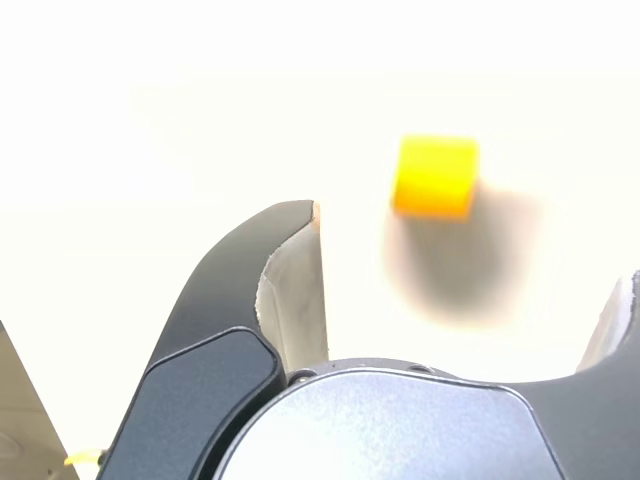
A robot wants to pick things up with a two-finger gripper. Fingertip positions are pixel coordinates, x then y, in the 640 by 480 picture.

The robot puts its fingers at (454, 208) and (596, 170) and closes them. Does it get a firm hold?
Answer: No

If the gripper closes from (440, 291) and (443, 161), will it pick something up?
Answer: No

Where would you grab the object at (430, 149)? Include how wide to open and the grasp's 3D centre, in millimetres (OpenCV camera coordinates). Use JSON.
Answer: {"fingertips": [[376, 164], [486, 171]], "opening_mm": 62, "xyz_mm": [66, -42, 226]}

